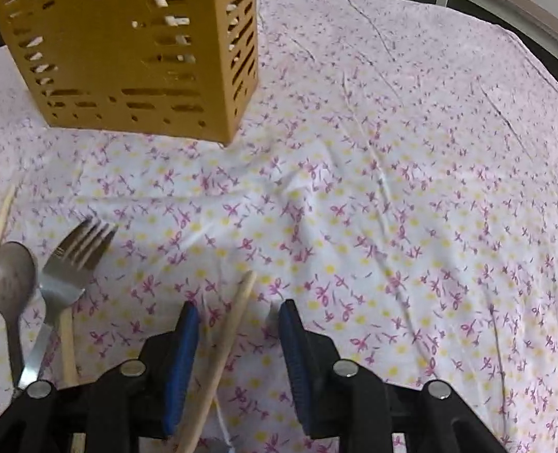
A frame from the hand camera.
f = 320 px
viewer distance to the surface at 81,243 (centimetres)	13.5
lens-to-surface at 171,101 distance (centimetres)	15.7
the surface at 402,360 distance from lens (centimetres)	11.7
